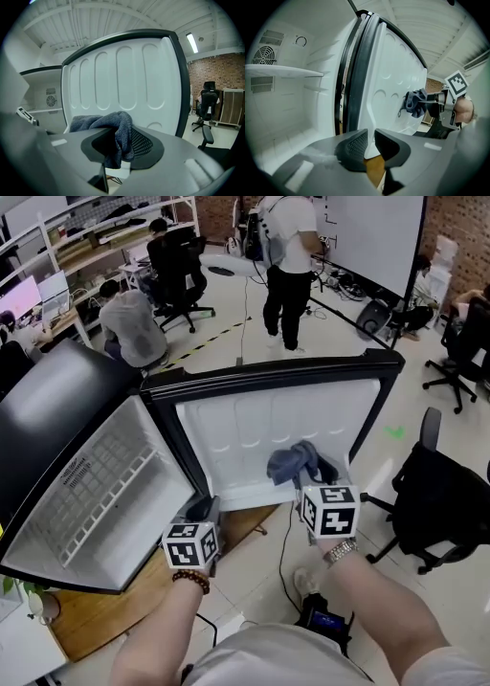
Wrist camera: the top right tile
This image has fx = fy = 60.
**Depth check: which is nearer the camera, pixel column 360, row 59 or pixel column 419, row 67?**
pixel column 360, row 59

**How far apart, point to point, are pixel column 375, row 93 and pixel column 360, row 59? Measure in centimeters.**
8.1

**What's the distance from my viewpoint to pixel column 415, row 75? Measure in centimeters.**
21.1

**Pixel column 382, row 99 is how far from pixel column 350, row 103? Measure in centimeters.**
8.6

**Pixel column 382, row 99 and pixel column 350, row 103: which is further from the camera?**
pixel column 382, row 99

